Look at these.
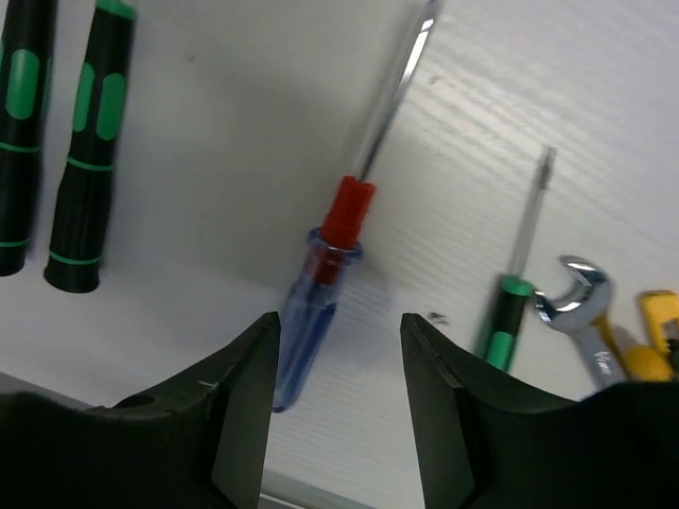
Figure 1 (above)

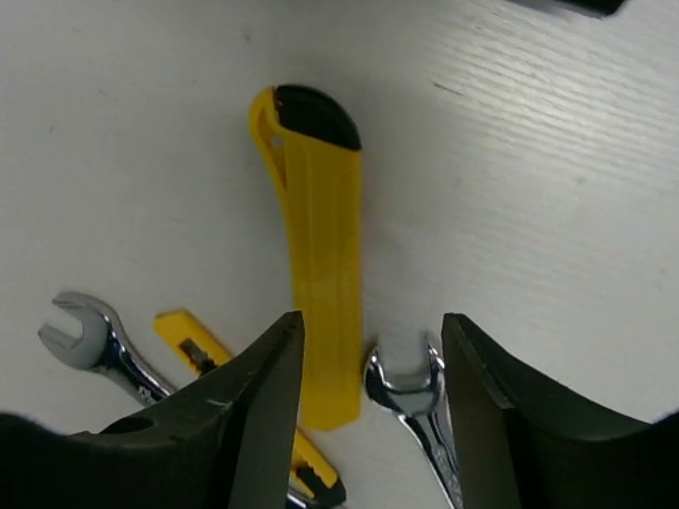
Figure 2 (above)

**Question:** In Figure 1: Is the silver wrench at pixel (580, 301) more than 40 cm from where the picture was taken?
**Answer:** No

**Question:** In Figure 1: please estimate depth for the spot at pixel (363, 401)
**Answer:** I'd say 18.6 cm.

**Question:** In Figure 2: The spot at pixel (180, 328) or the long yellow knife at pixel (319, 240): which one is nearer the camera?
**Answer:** The long yellow knife at pixel (319, 240), I think.

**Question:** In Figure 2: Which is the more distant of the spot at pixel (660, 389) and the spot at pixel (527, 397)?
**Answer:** I think the spot at pixel (660, 389).

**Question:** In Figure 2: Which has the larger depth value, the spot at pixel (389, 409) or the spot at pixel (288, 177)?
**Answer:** The spot at pixel (389, 409) is further away.

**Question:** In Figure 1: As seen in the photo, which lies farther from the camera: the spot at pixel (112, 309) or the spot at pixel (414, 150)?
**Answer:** The spot at pixel (112, 309), it's more distant.

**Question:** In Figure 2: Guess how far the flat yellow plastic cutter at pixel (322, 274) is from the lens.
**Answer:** The flat yellow plastic cutter at pixel (322, 274) sits about 17.2 cm away.

